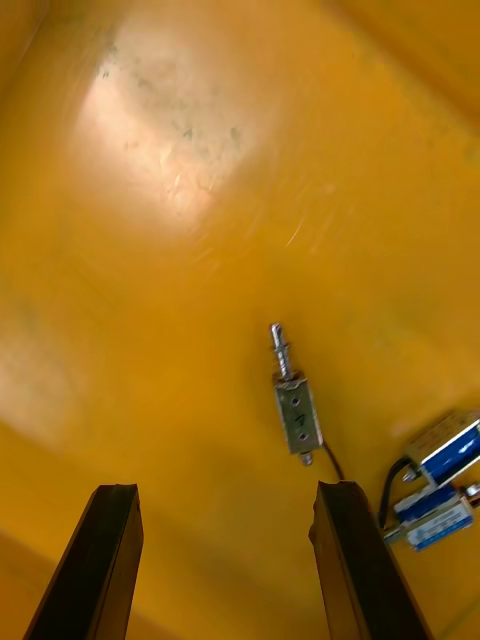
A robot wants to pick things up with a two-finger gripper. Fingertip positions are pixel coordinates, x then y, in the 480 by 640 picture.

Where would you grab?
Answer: [[249, 404], [334, 381]]

